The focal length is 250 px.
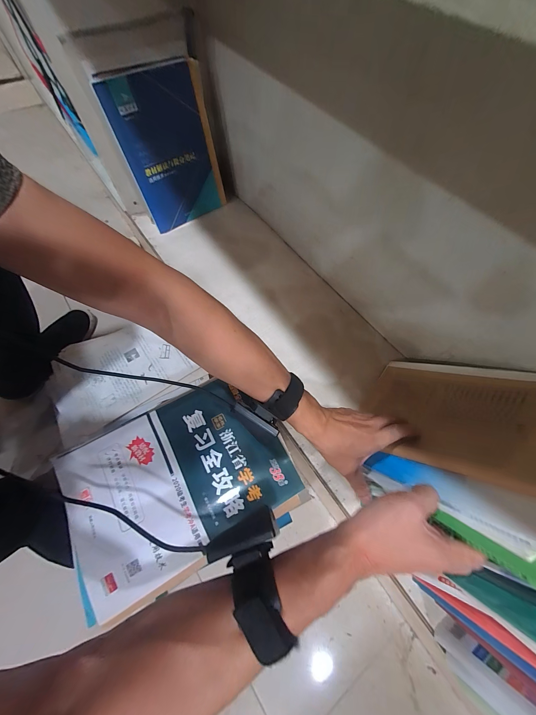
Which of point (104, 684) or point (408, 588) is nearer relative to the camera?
point (104, 684)

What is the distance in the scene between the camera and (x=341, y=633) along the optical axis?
0.46 metres

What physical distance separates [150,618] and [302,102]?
694 mm

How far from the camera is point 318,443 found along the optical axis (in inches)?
12.65

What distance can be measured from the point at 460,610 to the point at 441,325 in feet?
1.28

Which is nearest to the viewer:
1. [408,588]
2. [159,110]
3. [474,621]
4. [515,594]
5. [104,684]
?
[104,684]

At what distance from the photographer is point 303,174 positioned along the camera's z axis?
0.52 meters

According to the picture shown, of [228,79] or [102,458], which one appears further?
[228,79]

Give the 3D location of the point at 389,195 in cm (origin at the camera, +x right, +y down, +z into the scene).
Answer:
(18.6, -24.7, 38.7)

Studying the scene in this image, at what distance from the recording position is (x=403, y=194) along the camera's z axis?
0.37 metres

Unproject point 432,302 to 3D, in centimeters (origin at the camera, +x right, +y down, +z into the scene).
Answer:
(28.1, -9.4, 43.2)

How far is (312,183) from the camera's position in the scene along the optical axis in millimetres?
511

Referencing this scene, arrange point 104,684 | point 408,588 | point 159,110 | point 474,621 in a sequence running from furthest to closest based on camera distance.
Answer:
point 159,110
point 408,588
point 474,621
point 104,684

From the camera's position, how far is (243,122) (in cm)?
59.5

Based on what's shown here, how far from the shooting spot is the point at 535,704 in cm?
24.8

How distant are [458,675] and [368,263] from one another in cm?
62.0

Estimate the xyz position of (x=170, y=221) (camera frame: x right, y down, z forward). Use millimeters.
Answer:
(-266, -370, 689)

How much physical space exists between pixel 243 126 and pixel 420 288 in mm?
560

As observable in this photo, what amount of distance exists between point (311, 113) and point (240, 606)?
0.64 metres

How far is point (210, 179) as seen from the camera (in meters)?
0.69

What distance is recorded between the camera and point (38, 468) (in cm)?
54.8

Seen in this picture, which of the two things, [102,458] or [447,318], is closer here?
[102,458]

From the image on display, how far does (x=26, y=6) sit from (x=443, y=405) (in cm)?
92.0
